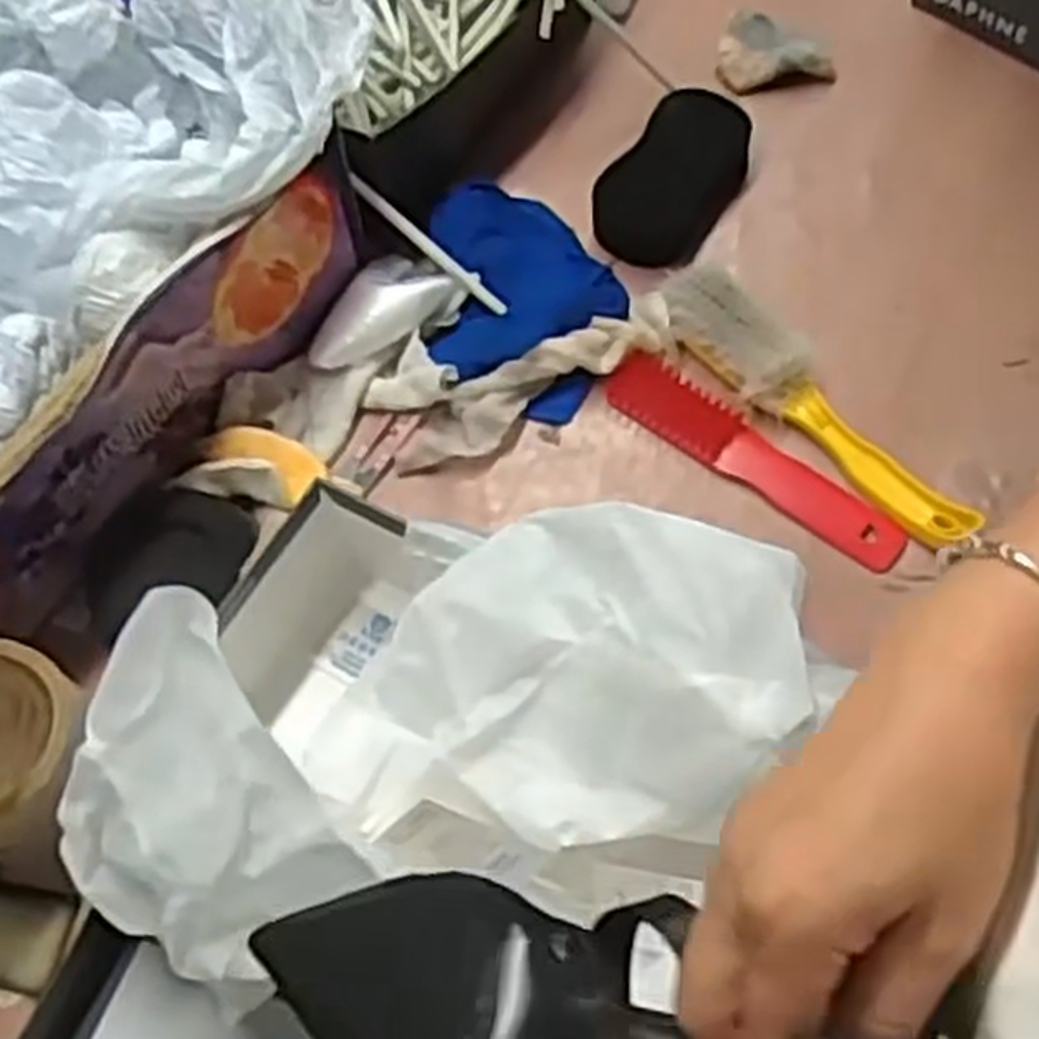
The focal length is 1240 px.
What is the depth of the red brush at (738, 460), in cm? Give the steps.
Opposite edges: (616, 367), (901, 558)
Physical span across the view ≈ 19.5 cm
Span in pixels = √((901 − 616)² + (558 − 367)²) = 343 px
Distance from the camera = focal length × physical span / span in pixels = 1240 × 19.5 / 343 = 70.5 cm
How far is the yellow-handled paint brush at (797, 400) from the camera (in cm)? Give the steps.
Opposite edges: (672, 275), (951, 544)
Physical span across the view ≈ 21.9 cm
Span in pixels = √((951 − 672)² + (544 − 275)²) = 388 px
Distance from the camera = focal length × physical span / span in pixels = 1240 × 21.9 / 388 = 70.0 cm
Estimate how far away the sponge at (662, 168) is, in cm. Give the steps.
Opposite edges: (732, 100), (616, 261)
Physical span across the view ≈ 12.6 cm
Span in pixels = √((732 − 616)² + (261 − 100)²) = 198 px
Distance from the camera = focal length × physical span / span in pixels = 1240 × 12.6 / 198 = 78.9 cm
